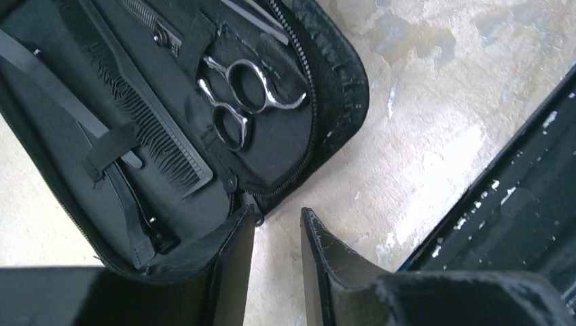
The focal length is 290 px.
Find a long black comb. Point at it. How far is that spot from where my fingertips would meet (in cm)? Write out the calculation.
Where the fingertips would meet: pixel (276, 213), depth ≈ 14.8 cm
Long black comb: pixel (174, 155), depth ≈ 16.6 cm
Forward = object depth − fingertip depth = 16.6 − 14.8 = 1.8 cm
Right of the fingertips ≈ -5.9 cm
Down from the fingertips ≈ -3.0 cm
Distance = √(forward² + right² + down²) = √(1.8² + (-5.9)² + (-3.0)²) = 6.9 cm
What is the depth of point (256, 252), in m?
0.170
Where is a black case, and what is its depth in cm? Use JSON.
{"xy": [299, 137], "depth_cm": 12.6}
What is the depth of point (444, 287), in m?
0.032
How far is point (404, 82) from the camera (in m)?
0.163
